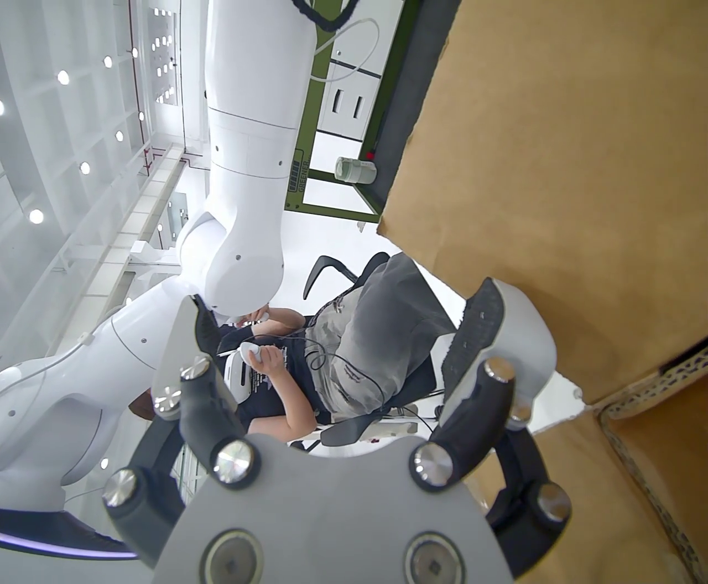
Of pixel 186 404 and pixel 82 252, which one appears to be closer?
pixel 186 404

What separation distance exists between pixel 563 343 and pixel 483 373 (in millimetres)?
51

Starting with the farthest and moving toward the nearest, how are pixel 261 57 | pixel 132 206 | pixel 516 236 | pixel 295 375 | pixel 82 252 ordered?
pixel 132 206, pixel 82 252, pixel 295 375, pixel 261 57, pixel 516 236

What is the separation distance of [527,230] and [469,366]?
5.3cm

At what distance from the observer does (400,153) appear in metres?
0.777

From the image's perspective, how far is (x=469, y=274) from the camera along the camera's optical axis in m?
0.112

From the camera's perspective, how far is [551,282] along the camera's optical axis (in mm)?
92

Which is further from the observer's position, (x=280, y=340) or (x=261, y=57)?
(x=280, y=340)

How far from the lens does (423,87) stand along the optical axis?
66.6 centimetres

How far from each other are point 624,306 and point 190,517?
0.132 m

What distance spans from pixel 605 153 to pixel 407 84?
878mm

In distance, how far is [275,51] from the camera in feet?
0.574

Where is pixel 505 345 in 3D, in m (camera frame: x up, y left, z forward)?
(-0.019, -0.049, 0.077)

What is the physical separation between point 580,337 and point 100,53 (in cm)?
711.7

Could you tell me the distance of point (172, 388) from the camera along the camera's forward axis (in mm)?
79

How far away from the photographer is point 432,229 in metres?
0.117

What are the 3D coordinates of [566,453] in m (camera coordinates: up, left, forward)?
(-0.070, -0.092, 0.099)

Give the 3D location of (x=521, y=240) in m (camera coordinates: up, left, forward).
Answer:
(0.015, -0.066, 0.094)

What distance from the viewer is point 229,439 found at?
6.3cm

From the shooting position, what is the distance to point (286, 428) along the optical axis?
0.798m

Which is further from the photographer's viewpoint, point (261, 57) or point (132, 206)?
point (132, 206)

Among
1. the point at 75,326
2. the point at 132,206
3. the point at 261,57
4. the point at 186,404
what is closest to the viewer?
the point at 186,404

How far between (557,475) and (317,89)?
0.657 metres
